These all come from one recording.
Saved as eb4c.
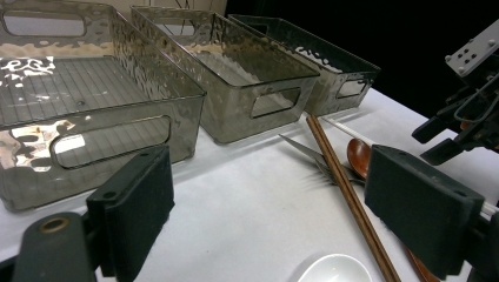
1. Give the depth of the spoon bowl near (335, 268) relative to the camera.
19.3 cm.
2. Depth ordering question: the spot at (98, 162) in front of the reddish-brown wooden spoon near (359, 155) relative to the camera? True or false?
True.
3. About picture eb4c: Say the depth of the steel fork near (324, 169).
29.3 cm.
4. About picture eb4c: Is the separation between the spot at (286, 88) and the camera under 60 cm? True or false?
True.
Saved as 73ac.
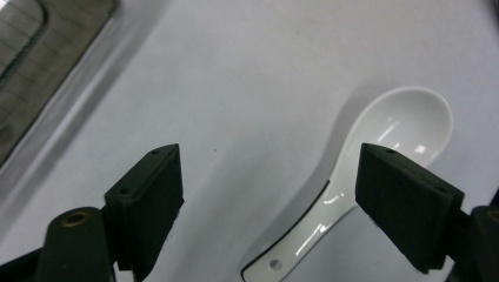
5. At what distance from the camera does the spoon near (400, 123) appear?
14.3 cm.
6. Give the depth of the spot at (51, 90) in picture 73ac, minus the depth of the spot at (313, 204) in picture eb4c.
-11.9 cm.
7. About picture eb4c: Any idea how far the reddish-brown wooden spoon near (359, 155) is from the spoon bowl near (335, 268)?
14.8 cm.
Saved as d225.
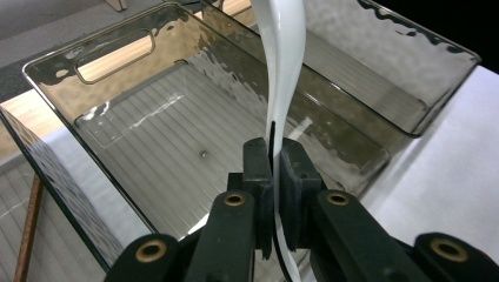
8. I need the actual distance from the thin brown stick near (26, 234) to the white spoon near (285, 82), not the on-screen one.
23.5 cm.
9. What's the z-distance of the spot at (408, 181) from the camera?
26.1 cm.
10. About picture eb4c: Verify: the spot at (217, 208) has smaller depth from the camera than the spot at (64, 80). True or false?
True.
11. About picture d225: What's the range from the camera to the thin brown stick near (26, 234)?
19.7 cm.
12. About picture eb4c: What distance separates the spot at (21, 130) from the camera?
14.8 cm.
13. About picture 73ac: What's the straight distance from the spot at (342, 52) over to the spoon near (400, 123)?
5.3 cm.
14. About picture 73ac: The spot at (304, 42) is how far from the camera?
15.0 cm.
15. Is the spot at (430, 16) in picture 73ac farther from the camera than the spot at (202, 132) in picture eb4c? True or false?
False.
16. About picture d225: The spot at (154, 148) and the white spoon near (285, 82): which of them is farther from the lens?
The spot at (154, 148).
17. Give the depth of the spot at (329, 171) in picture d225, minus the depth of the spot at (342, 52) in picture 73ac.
10.8 cm.
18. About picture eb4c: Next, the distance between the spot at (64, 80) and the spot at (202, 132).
18.6 cm.
